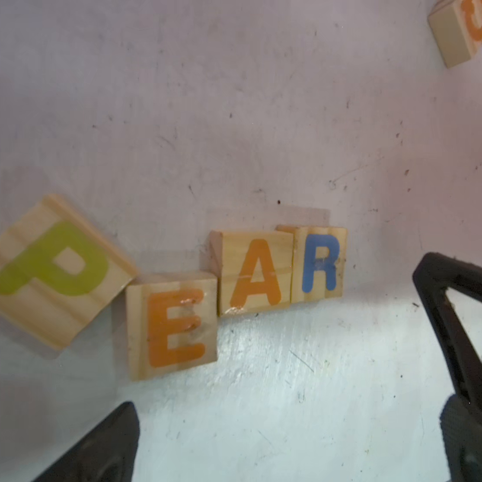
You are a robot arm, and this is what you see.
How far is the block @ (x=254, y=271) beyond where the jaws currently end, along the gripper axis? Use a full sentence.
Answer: Only counting the approach direction, the block @ (x=254, y=271) is forward of the fingertip plane by 1.3 in.
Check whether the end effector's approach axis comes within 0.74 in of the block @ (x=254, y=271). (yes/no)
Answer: No
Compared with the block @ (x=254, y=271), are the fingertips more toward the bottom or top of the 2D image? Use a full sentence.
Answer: The fingertips are closer to the bottom edge than the block @ (x=254, y=271).
